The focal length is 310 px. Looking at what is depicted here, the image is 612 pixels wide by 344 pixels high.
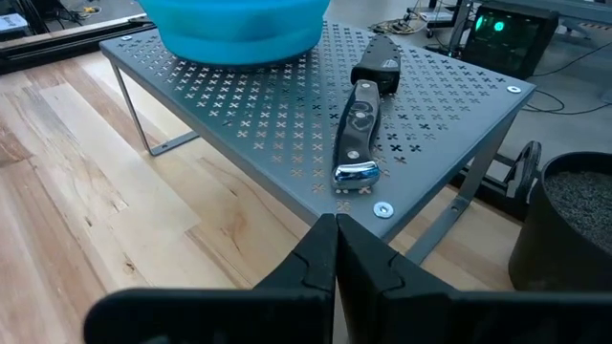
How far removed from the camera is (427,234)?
11.83 inches

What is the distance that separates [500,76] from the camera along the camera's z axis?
0.247 m

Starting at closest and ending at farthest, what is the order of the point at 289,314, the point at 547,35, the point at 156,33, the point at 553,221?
the point at 289,314
the point at 553,221
the point at 156,33
the point at 547,35

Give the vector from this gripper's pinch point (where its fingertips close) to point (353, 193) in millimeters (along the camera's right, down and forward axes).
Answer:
(12, -9, 43)

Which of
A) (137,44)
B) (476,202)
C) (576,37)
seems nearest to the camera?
(137,44)

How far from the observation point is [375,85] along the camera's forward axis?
0.680ft

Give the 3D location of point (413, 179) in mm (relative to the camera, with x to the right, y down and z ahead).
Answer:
(55, 3, 159)

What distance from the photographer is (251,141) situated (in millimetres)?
183

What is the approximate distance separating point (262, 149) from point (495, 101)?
0.169m

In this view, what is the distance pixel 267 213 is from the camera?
319 millimetres

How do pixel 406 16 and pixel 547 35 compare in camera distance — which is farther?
pixel 406 16

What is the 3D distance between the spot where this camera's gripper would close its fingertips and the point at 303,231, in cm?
19.8

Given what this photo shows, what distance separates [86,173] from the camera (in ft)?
1.177

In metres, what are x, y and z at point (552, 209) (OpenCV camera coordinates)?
(0.160, 0.024, 0.199)

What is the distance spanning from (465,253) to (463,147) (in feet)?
0.501

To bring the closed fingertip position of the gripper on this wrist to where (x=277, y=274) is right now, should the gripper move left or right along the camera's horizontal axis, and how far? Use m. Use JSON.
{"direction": "left", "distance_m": 0.016}

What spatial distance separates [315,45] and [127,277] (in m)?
0.258

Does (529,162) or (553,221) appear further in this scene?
(529,162)

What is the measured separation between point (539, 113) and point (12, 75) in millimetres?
2580

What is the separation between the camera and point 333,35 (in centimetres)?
31.2

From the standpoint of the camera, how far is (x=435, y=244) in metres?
0.292

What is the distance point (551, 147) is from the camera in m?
1.766

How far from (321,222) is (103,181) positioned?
1.145 feet

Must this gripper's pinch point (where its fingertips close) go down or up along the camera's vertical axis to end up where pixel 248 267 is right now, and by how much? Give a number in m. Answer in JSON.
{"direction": "down", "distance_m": 0.064}

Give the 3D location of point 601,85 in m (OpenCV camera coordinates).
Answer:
(2.252, -0.673, 2.341)

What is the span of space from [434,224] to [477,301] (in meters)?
0.298

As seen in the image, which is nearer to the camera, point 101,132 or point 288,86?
point 288,86
